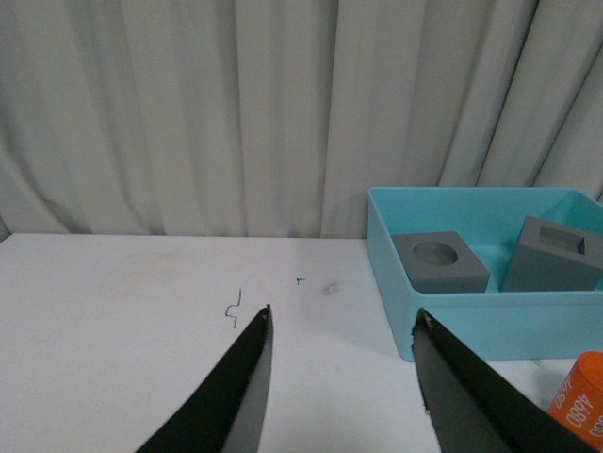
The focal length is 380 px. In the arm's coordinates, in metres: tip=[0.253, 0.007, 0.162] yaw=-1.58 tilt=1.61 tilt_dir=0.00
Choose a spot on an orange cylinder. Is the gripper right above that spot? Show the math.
Orange cylinder: pixel (582, 400)
Going straight down, the gripper lands: below the image
Gap right in the image ≈ 0.223 m
Gap up in the image ≈ 0.123 m
Image right, in the arm's axes = (cos(yaw), sin(yaw)) = (cos(-1.58), sin(-1.58)) = (-0.009, -1.000)
Image up, in the arm's axes = (-sin(yaw), cos(yaw)) = (1.000, -0.009)
Move = gap right × image right + gap up × image up = 0.223 × (-0.009, -1.000) + 0.123 × (1.000, -0.009) = (0.121, -0.224) m
New position = tip + move = (0.253, 0.007) + (0.121, -0.224) = (0.374, -0.217) m
Distance to move = √(0.121² + (-0.224)²) = 0.255 m
Lined up (within 0.02 m)? 0.255 ≥ 0.02, so no
